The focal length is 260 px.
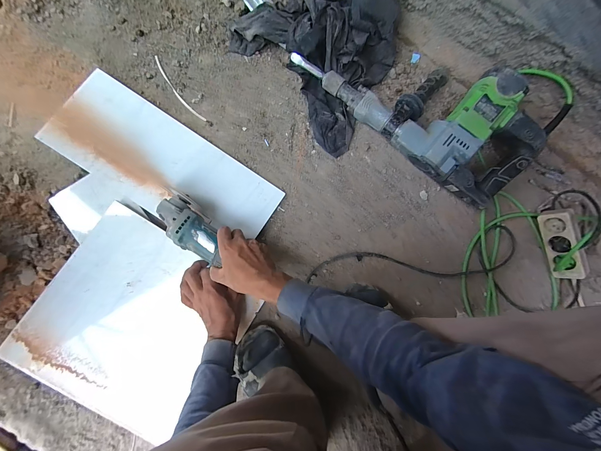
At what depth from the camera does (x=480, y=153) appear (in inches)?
26.60

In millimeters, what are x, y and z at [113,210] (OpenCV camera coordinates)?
(-388, -32, 544)

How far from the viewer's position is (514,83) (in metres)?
0.530

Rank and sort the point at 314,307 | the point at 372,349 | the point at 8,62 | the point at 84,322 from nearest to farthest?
1. the point at 372,349
2. the point at 314,307
3. the point at 84,322
4. the point at 8,62

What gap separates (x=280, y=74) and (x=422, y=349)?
2.136ft

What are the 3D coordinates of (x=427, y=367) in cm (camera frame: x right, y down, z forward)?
(13.8, 15.5, 28.4)

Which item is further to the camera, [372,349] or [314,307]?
[314,307]

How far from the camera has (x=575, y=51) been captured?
1.641 ft

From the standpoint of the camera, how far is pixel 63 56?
2.017ft

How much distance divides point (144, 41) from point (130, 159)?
0.991 ft

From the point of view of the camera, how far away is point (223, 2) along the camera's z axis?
65.1 cm

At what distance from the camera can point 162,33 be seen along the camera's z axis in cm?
63.4

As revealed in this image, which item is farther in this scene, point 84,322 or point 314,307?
point 84,322

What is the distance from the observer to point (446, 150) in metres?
0.556

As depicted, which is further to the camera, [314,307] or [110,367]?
[110,367]

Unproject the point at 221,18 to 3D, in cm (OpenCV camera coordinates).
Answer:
(-19.4, -51.0, 64.6)

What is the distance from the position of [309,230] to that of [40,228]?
1.871ft

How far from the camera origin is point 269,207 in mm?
591

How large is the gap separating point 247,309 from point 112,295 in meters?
0.271

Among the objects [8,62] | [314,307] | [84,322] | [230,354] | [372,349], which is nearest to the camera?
[372,349]

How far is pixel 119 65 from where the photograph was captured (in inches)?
24.12

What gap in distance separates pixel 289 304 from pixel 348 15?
628 millimetres

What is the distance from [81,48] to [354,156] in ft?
2.272
